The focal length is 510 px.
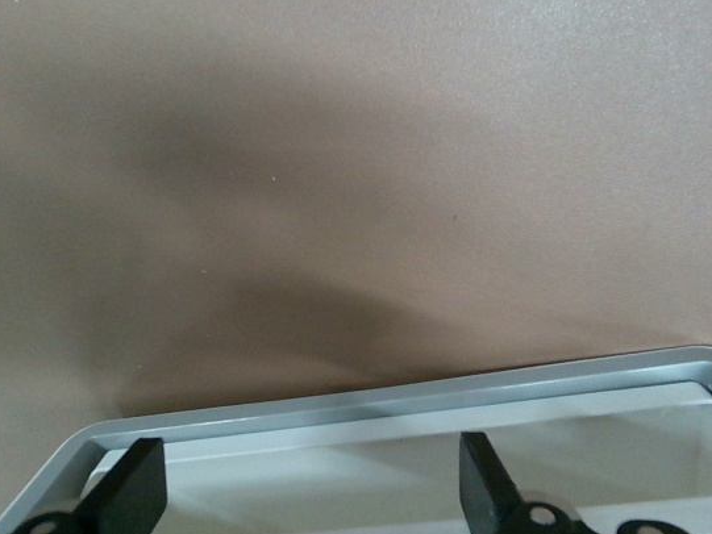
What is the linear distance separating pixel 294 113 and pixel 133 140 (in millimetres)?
61

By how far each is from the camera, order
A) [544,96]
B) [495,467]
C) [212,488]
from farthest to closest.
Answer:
[212,488] → [544,96] → [495,467]

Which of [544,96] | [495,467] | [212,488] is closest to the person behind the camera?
[495,467]

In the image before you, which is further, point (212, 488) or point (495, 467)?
point (212, 488)

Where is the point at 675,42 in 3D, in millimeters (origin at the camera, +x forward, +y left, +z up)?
(159, -101, 71)

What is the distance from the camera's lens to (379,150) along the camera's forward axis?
179 millimetres

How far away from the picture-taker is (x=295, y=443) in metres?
0.208

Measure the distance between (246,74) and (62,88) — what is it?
0.068 m

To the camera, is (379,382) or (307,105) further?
(379,382)

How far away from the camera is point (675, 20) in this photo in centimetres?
15.7

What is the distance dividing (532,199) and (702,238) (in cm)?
6.3

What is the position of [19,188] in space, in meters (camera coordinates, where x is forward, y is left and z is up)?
(0.194, 0.131, 0.031)

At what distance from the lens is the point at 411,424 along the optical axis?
0.204m

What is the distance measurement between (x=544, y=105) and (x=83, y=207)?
174mm

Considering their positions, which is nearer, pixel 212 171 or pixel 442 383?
pixel 212 171

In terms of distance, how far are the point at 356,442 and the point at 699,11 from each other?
188 millimetres

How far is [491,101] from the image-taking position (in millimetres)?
170

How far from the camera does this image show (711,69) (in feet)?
0.530

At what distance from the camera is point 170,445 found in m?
0.219

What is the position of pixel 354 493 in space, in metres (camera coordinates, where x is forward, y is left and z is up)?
(0.193, 0.001, -0.085)

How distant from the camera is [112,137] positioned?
184 millimetres

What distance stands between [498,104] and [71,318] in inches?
7.59

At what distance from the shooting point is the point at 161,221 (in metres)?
0.196
